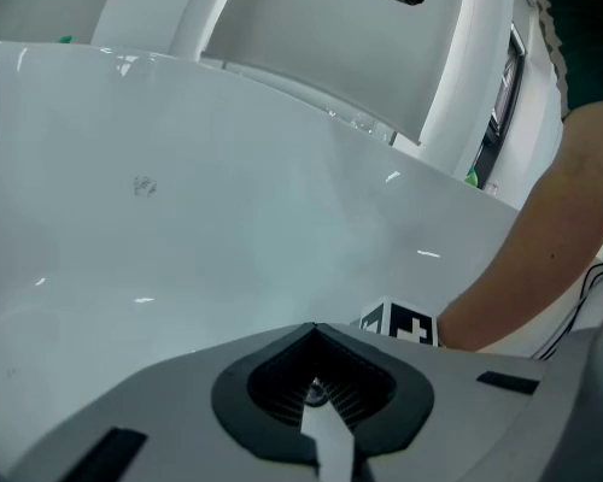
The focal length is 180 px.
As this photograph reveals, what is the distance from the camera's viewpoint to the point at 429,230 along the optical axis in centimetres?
31.3

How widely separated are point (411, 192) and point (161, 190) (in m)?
0.453

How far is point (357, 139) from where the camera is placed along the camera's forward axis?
295 millimetres

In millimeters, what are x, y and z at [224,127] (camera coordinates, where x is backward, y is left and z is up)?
(-248, 122, 178)

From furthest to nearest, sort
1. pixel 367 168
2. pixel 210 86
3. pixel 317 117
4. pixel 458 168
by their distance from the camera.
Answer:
pixel 458 168
pixel 367 168
pixel 317 117
pixel 210 86

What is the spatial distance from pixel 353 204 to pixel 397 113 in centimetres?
44.7

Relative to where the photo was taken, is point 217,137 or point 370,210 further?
point 370,210

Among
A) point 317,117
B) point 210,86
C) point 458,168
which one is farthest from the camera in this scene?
point 458,168

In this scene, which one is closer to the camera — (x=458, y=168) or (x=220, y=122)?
(x=220, y=122)

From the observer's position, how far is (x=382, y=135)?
0.716 metres

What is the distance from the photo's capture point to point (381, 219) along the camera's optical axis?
33.2cm

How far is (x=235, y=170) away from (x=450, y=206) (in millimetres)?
405

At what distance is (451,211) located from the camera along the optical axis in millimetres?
292

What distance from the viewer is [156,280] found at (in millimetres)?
299

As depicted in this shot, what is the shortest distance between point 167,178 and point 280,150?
19.5 centimetres

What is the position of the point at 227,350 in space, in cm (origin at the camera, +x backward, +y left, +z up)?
(-7.8, 3.6, -5.2)

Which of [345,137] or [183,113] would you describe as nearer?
[183,113]

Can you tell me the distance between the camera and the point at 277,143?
10.99 inches

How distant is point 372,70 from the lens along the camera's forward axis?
1.317 feet

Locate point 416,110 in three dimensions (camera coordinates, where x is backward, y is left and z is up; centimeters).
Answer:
(-49.0, -40.4, 46.7)

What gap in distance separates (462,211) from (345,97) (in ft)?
1.433

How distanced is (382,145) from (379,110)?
30.9 centimetres

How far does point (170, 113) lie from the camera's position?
0.215 m
